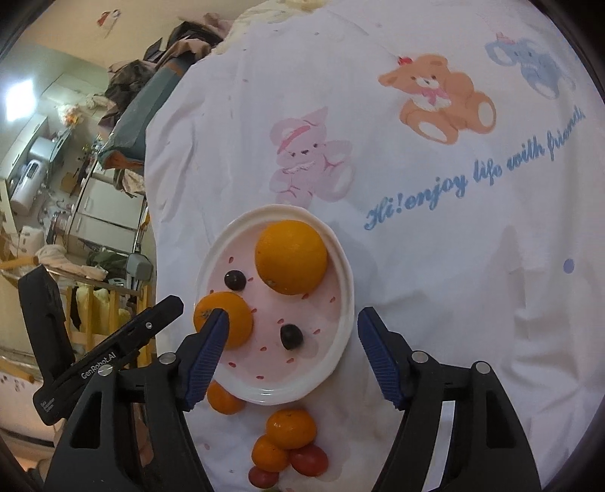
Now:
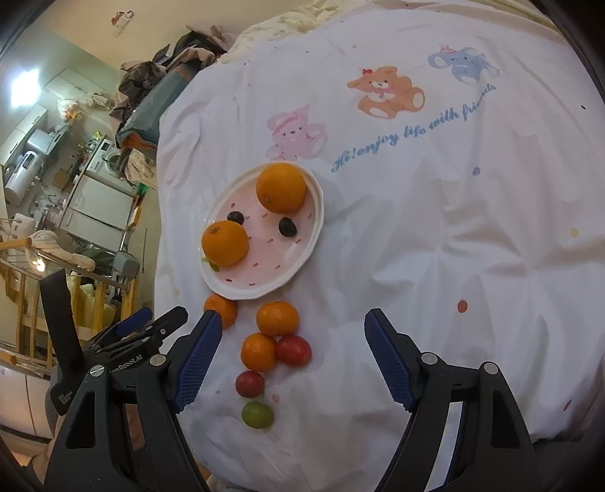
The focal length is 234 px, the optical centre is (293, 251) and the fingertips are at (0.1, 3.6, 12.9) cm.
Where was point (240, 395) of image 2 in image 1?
[253, 485]
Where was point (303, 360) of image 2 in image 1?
[318, 473]
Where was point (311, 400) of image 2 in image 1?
out of view
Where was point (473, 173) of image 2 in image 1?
[565, 268]
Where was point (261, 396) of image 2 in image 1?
[274, 487]
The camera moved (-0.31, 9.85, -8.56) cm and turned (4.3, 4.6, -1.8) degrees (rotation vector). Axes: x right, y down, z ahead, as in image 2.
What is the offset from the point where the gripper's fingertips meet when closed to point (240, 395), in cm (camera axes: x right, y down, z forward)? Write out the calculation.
Match in image 1: (253, 485)
Lens distortion: too large to triangulate
Depth ≈ 22.3 cm
Right of the camera ≈ -6.0 cm
Down from the camera ≈ 16.2 cm
Offset = (right, down, depth) - fingertips = (-6.0, 16.2, 22.3) - (0.1, 3.6, 12.9) = (-6.1, 12.6, 9.4) cm
Between the fingers? no
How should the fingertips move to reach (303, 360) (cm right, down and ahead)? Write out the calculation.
Match in image 1: (318, 473)
Lens distortion: too large to triangulate
Depth ≈ 20.4 cm
Right of the camera ≈ 0.9 cm
Down from the camera ≈ 10.2 cm
Offset = (right, down, depth) - fingertips = (0.9, 10.2, 20.4) - (0.1, 3.6, 12.9) = (0.8, 6.6, 7.5) cm
Between the fingers? no
